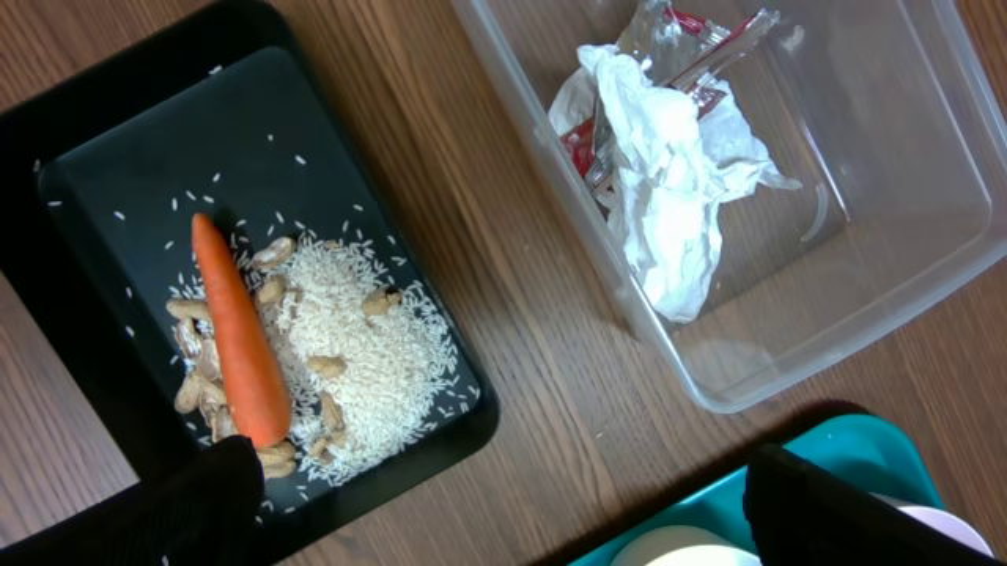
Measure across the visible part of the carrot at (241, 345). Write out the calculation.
Physical size ~ 13.6 cm
Edge pixels: (197, 214), (274, 443)
Apparent size = sqrt((274 - 197)**2 + (443 - 214)**2) = 242 px
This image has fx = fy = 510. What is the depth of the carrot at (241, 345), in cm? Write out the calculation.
Distance from the camera = focal length * physical size / apparent size = 510 * 13.6 / 242 = 28.7 cm
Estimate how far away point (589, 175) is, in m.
0.285
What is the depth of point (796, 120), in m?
0.319
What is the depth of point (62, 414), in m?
0.299
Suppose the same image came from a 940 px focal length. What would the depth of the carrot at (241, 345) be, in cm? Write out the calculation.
Distance from the camera = focal length * physical size / apparent size = 940 * 13.6 / 242 = 52.8 cm
